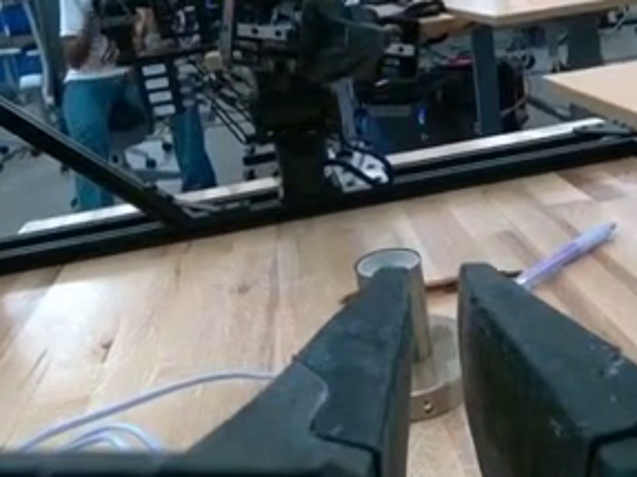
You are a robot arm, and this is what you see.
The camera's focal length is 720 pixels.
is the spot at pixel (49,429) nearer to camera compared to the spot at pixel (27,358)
Yes

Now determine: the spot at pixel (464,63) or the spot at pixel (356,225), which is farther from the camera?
The spot at pixel (464,63).

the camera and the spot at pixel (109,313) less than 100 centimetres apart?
Yes

